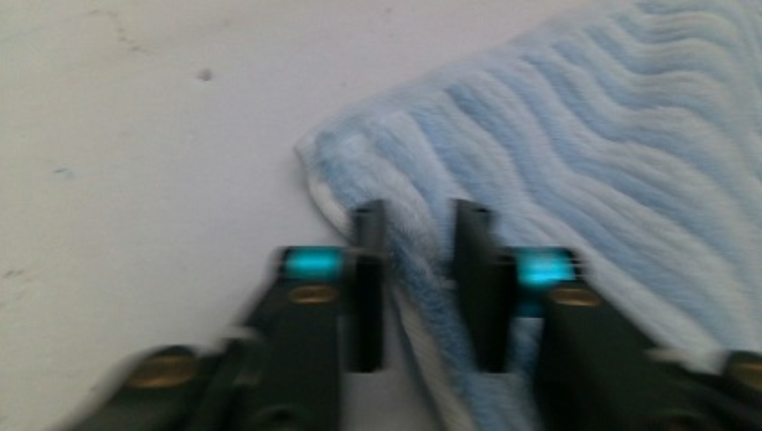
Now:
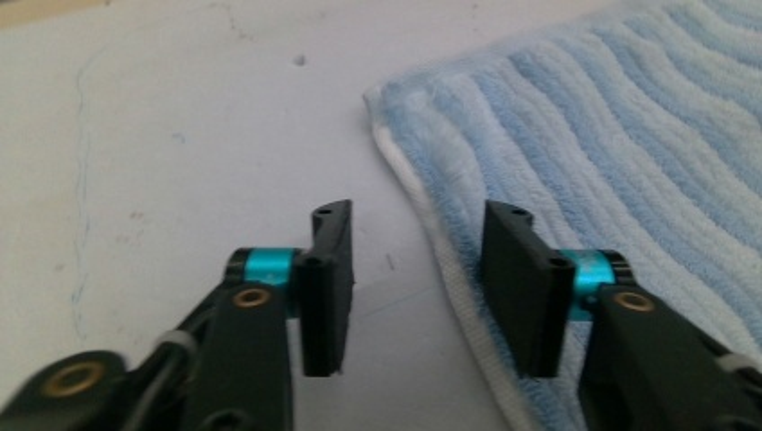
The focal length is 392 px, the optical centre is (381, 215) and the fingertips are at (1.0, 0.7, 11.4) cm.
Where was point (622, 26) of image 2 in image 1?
[552, 50]
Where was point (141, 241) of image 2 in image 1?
[22, 304]
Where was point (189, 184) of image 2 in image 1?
[82, 228]
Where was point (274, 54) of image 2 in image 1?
[173, 69]
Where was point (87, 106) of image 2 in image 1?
out of view
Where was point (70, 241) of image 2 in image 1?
out of view
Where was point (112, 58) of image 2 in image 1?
out of view
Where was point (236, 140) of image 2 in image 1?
[136, 172]
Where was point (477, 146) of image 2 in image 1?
[429, 198]
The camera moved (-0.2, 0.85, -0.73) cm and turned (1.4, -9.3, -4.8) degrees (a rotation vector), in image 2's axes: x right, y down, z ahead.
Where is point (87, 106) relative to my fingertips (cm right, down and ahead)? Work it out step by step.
Match in image 1: out of view, so can't triangulate
Depth ≈ 16.4 cm
Right of the camera ≈ -12.5 cm
Down from the camera ≈ -4.6 cm
Offset = (right, down, depth) - fingertips = (-12.5, -4.6, 16.4) - (1.0, 0.7, 11.4) = (-13.5, -5.3, 5.0) cm
Between the fingers? no
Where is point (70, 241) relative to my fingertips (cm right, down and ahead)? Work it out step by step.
Match in image 1: out of view, so can't triangulate
Depth ≈ 12.8 cm
Right of the camera ≈ -10.3 cm
Down from the camera ≈ 0.9 cm
Offset = (right, down, depth) - fingertips = (-10.3, 0.9, 12.8) - (1.0, 0.7, 11.4) = (-11.3, 0.2, 1.4) cm
Between the fingers? no
